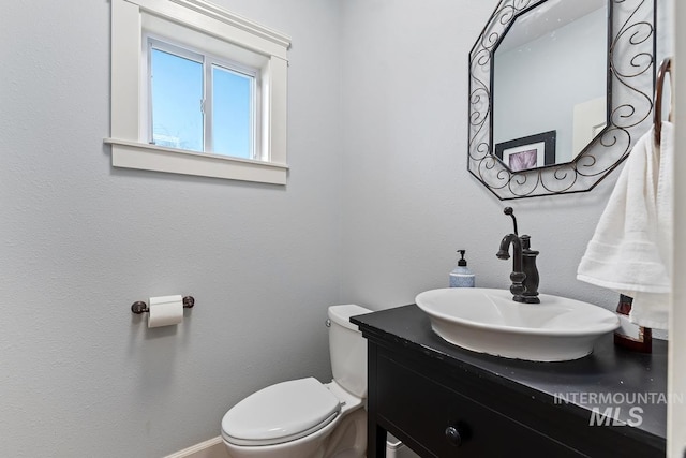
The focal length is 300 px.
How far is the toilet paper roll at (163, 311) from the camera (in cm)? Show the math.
Edges: (147, 314), (183, 314)
Actual size ≈ 15.1 cm
Size in pixels = 183 − 147 = 36 px
Depth = focal length × actual size / size in pixels = 300 × 15.1 / 36 = 125.8 cm
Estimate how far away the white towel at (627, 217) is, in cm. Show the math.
Edges: (663, 122), (659, 330)
Actual size ≈ 38.2 cm
Size in pixels = √((663 − 659)² + (330 − 122)²) = 208 px
Depth = focal length × actual size / size in pixels = 300 × 38.2 / 208 = 55.1 cm
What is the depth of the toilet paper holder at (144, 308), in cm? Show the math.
Edges: (130, 308), (194, 301)
Actual size ≈ 26.5 cm
Size in pixels = √((194 − 130)² + (308 − 301)²) = 64 px
Depth = focal length × actual size / size in pixels = 300 × 26.5 / 64 = 124.2 cm
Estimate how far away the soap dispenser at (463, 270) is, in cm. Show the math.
Edges: (461, 249), (461, 287)
Actual size ≈ 14.2 cm
Size in pixels = 287 − 249 = 38 px
Depth = focal length × actual size / size in pixels = 300 × 14.2 / 38 = 112.1 cm
